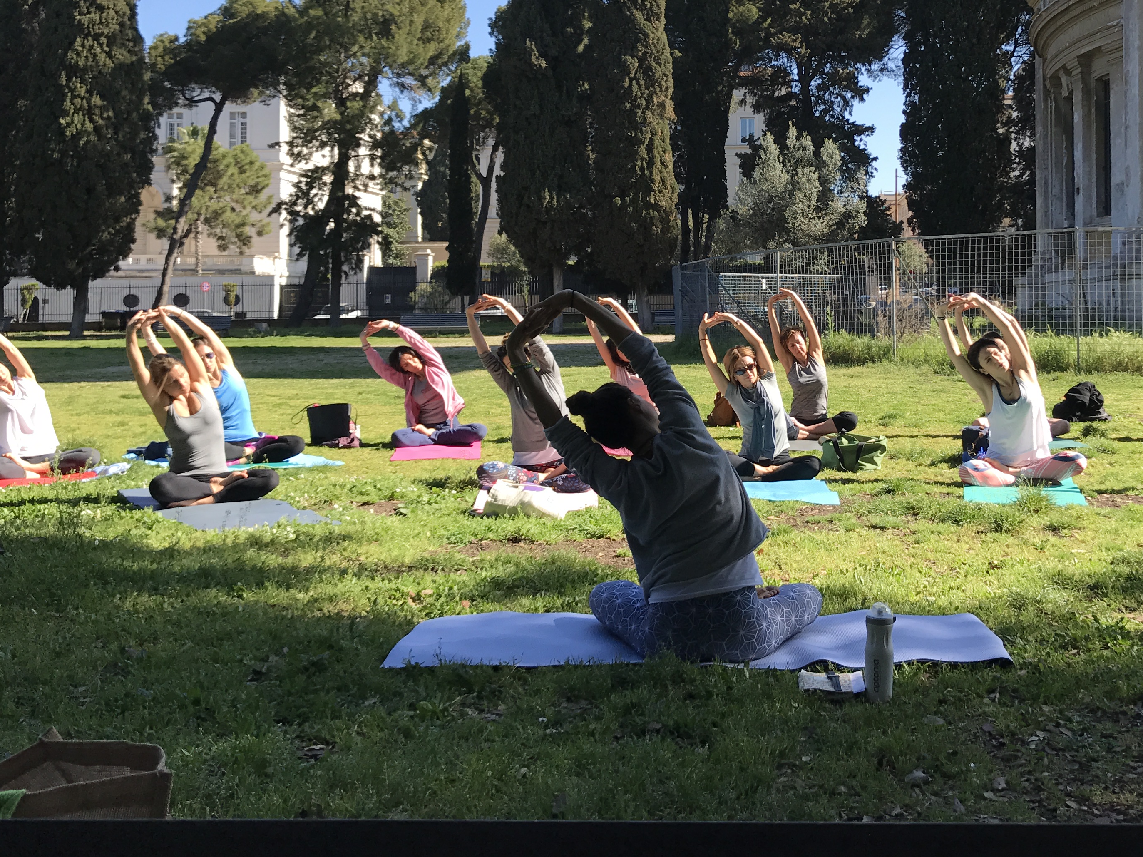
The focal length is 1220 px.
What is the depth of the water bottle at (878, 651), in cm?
444.5
